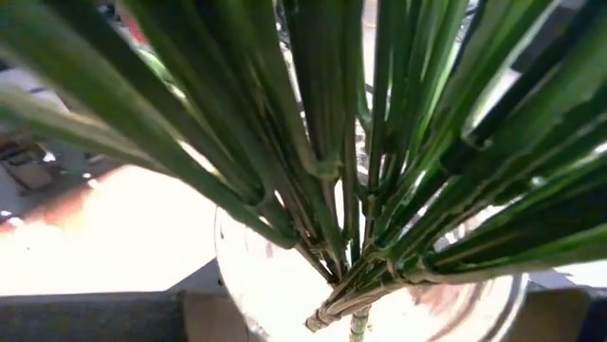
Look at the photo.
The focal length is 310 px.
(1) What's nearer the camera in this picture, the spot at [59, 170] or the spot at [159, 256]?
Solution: the spot at [159, 256]
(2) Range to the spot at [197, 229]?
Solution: about 435 millimetres
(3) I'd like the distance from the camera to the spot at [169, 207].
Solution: about 462 millimetres
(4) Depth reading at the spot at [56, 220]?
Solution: about 446 millimetres
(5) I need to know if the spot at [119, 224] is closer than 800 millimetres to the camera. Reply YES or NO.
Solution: YES
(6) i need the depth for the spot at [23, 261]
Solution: about 401 millimetres
